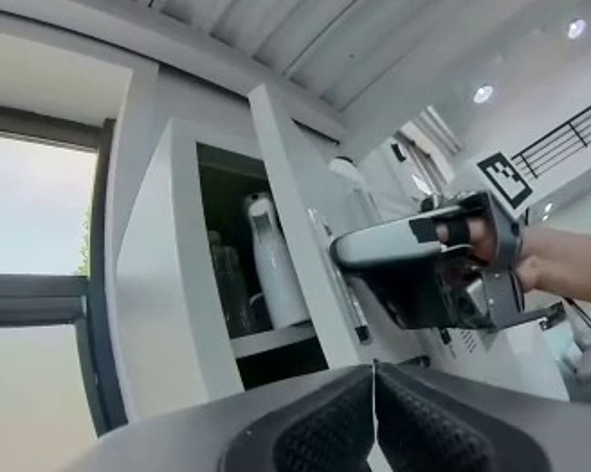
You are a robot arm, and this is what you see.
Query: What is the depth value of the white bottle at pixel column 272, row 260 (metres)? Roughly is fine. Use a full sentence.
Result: The z-distance from the camera to the white bottle at pixel column 272, row 260 is 0.37 m.
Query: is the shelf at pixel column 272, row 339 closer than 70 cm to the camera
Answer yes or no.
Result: yes
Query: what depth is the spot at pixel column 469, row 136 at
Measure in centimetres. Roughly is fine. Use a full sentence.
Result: In this image, the depth of the spot at pixel column 469, row 136 is roughly 542 cm.
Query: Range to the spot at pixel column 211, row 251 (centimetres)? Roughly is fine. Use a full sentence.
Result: In this image, the depth of the spot at pixel column 211, row 251 is roughly 39 cm.
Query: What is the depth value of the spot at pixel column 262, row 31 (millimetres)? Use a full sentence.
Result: Measured from the camera, the spot at pixel column 262, row 31 is 1137 mm away.
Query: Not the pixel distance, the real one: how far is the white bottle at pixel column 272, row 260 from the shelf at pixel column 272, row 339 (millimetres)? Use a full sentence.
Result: The actual distance between the white bottle at pixel column 272, row 260 and the shelf at pixel column 272, row 339 is close to 110 mm.
